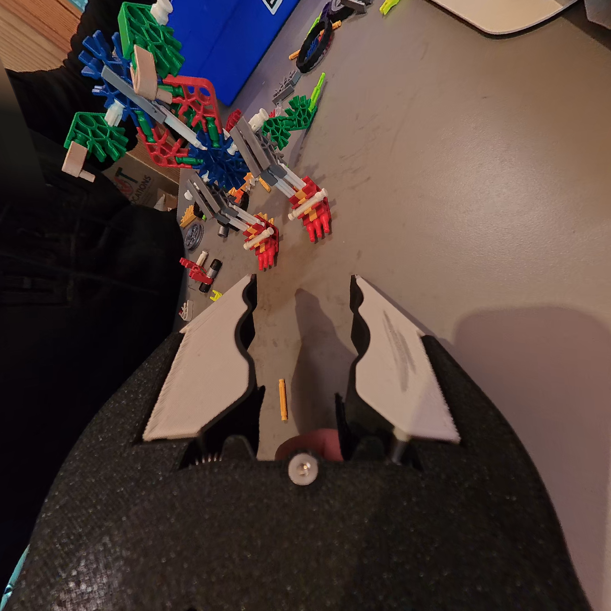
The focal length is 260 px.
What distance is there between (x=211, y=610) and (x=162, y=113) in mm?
190

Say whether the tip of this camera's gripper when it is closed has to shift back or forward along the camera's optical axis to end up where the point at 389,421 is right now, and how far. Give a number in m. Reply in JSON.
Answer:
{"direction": "back", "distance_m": 0.088}

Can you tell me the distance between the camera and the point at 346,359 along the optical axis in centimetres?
14.9

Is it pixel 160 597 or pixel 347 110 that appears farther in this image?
pixel 347 110

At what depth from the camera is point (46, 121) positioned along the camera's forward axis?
0.357 meters

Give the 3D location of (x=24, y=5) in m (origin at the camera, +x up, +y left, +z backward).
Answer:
(0.601, 0.564, -0.514)

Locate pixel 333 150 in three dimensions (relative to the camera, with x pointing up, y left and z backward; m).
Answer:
(0.122, -0.022, -0.202)

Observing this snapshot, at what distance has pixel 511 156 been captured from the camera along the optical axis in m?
0.119

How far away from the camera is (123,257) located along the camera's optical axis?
0.957ft

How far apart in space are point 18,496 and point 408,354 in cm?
32.2

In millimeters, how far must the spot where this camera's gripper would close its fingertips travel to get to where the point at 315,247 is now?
46

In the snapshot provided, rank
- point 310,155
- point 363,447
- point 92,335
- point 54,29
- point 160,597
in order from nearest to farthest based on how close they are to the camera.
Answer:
point 160,597, point 363,447, point 310,155, point 92,335, point 54,29

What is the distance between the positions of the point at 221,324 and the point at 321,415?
8.9cm

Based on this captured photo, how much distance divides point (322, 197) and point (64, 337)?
25.5 cm

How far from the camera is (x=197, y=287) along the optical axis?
0.989 ft

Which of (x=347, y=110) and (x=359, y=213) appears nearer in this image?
(x=359, y=213)

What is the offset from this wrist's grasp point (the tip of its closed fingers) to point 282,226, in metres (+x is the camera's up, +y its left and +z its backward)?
(0.054, 0.021, -0.069)

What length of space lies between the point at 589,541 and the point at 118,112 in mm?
266

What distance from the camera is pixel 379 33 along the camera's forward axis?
7.91 inches

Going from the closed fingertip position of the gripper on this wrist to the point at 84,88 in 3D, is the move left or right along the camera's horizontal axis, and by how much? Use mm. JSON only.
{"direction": "left", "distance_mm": 330}

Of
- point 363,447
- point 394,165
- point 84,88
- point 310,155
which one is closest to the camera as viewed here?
point 363,447

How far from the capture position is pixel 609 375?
84 mm

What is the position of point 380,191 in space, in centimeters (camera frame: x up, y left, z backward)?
(7.2, -4.7, -16.3)

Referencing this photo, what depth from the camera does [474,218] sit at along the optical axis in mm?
123

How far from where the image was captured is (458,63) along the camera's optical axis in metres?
0.148

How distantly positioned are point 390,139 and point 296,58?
0.685 ft

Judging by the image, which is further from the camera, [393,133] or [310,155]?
[310,155]
